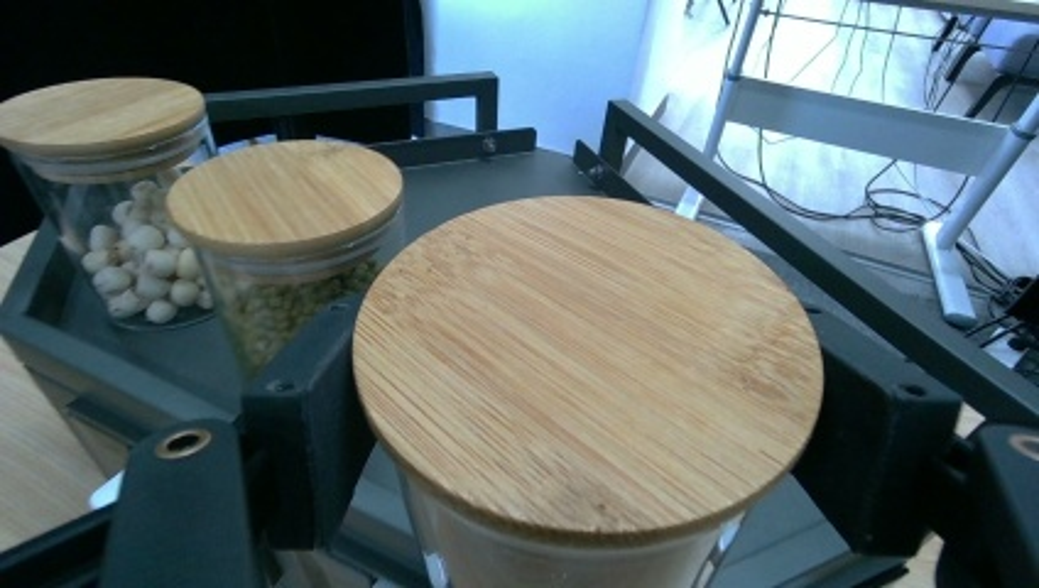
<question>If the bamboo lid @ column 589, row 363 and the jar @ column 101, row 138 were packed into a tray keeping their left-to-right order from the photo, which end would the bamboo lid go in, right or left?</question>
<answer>right</answer>
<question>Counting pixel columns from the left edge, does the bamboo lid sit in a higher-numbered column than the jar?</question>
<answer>yes</answer>
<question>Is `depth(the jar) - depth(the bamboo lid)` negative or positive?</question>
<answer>positive</answer>
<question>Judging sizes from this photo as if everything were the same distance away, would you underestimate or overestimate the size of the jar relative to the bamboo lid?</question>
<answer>underestimate</answer>
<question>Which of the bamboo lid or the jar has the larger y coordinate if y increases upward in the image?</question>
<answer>the jar</answer>
